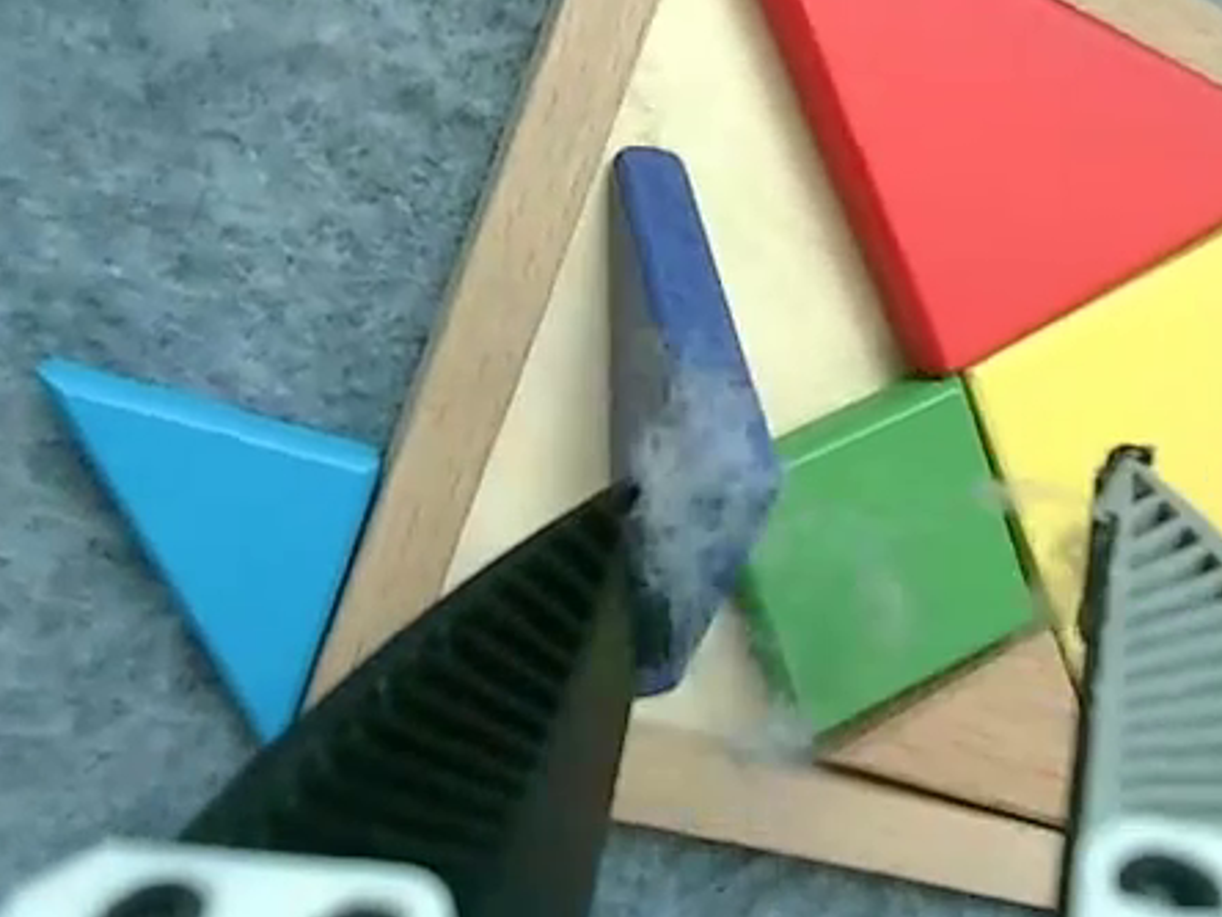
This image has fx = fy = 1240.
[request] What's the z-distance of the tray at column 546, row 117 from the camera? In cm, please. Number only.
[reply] 14.0
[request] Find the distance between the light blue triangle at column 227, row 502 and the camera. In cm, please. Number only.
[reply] 13.0
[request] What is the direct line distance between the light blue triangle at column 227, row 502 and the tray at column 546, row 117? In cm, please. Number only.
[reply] 5.3
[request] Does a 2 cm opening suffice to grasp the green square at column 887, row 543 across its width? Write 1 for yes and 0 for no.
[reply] 0
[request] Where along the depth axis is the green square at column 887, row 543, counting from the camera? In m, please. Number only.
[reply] 0.156
